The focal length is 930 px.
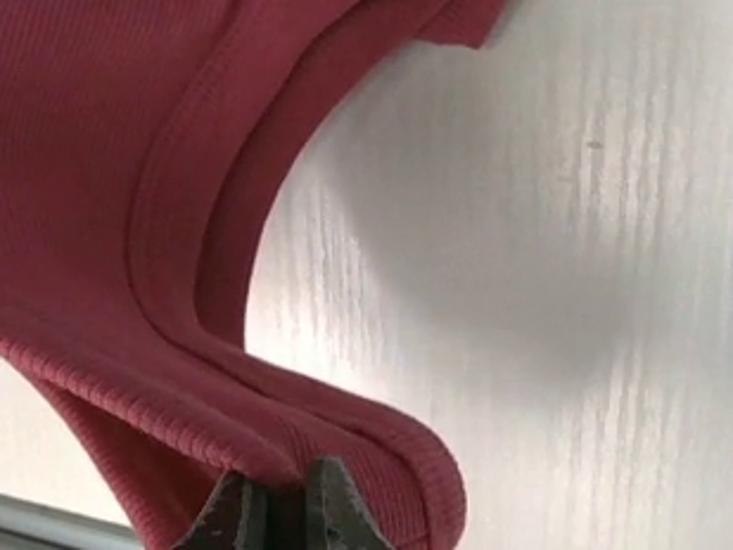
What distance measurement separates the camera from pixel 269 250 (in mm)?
271

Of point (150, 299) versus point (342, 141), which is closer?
point (150, 299)

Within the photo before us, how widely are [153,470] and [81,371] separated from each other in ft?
0.12

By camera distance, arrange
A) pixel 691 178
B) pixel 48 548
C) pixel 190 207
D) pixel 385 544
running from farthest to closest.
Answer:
1. pixel 48 548
2. pixel 691 178
3. pixel 190 207
4. pixel 385 544

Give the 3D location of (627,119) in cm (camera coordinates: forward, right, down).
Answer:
(22.4, 6.1, -3.6)

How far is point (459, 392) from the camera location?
253mm

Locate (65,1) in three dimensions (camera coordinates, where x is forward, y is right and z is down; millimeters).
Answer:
(187, -61, -55)

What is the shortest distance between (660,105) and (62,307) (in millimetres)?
142

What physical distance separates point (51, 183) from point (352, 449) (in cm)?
7.8

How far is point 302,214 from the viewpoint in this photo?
0.27 metres

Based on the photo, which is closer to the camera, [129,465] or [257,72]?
[129,465]

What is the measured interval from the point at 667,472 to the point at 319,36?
135mm

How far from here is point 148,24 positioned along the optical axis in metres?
0.19

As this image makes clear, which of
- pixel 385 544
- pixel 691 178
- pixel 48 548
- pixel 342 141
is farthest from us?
pixel 48 548

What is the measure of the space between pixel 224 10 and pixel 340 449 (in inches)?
3.97

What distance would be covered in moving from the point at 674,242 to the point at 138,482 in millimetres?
135

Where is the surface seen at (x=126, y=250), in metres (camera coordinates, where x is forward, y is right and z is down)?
(0.182, -0.047, -0.005)

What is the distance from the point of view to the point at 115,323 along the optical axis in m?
0.16

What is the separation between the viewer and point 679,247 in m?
0.22

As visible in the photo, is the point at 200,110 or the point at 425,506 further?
the point at 200,110

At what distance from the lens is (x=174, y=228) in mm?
189

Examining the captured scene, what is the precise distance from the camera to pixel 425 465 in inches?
6.48

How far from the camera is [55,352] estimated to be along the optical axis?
139 millimetres
